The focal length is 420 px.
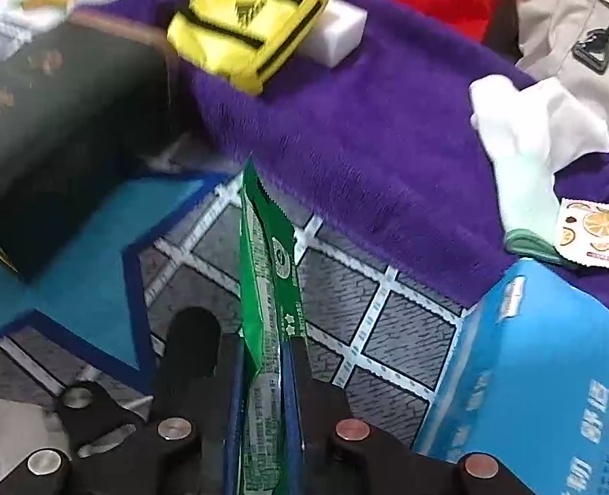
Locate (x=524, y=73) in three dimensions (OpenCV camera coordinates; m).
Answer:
(0.178, -0.135, 0.280)

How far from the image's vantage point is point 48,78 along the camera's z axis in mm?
143

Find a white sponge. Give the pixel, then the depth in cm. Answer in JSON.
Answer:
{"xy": [340, 33], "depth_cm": 25.6}

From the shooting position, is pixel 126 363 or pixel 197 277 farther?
pixel 197 277

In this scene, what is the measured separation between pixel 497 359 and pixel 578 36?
0.296 metres

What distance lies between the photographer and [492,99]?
226mm

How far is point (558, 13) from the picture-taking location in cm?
26.6

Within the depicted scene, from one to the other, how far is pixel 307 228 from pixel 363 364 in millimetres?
69

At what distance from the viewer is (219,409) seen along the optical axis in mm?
86

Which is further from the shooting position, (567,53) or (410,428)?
(567,53)

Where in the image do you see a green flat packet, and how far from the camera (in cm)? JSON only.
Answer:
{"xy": [270, 323], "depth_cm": 12.1}

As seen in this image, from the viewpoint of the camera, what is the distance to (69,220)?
0.166 meters

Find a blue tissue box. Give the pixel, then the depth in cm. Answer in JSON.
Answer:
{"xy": [548, 397], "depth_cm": 11.1}

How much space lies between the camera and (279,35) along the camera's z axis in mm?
227

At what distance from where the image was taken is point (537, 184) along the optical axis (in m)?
0.216

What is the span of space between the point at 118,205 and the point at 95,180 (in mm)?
21

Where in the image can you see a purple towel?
[364,146]

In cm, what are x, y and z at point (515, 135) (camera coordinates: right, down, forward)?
(12.4, -6.4, 21.6)

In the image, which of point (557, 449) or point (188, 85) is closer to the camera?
point (557, 449)

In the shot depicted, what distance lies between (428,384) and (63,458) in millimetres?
146

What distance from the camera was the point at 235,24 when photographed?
0.740ft
